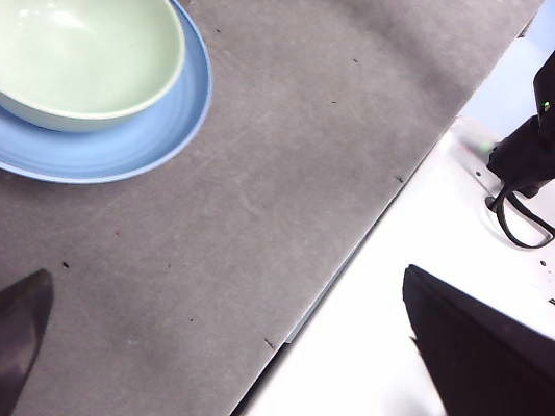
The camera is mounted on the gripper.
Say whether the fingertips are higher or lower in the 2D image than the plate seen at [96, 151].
lower
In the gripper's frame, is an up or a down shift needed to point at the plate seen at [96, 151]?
down
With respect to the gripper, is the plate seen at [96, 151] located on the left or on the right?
left
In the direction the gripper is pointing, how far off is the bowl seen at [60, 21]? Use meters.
~0.299 meters
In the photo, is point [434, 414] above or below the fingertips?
below
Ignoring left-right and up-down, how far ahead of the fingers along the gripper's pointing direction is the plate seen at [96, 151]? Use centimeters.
~24.2 centimeters
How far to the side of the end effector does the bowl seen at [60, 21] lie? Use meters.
0.139 meters to the left
